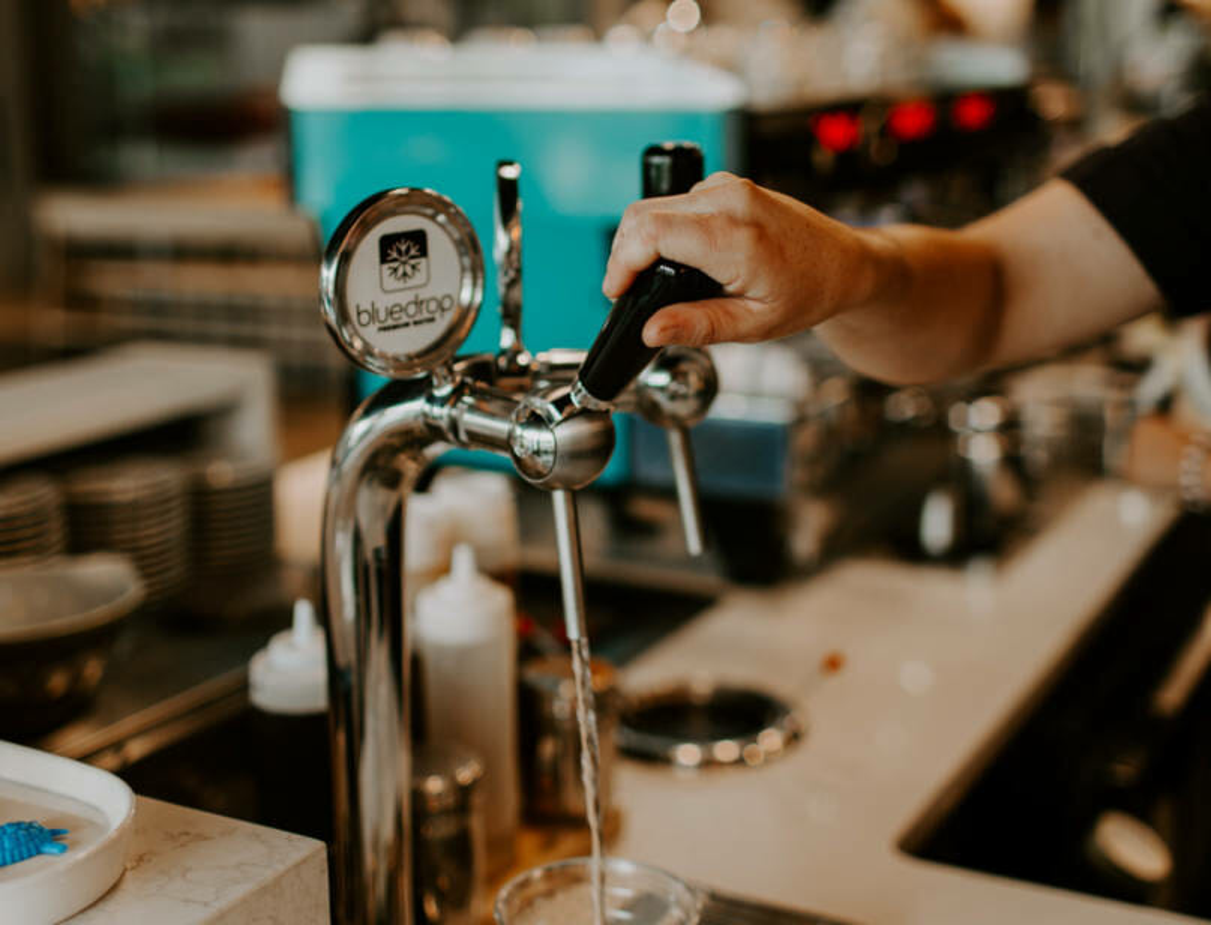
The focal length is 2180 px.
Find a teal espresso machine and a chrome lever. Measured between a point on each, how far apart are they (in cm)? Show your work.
Teal espresso machine: at (488, 128), depth ≈ 188.1 cm
Chrome lever: at (509, 263), depth ≈ 108.2 cm
Offset across the image ≈ 19.7 cm
Depth offset = 188.1 − 108.2 = 79.9 cm
Distance = √(offset across the image² + depth offset²) = √(19.7² + 79.9²) = 82.3 cm
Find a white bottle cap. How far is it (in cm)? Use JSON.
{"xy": [291, 668], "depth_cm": 121.9}
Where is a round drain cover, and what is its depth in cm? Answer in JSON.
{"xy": [707, 726], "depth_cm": 158.0}
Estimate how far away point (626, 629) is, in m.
1.777
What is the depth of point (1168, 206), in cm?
141.7
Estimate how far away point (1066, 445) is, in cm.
237.7
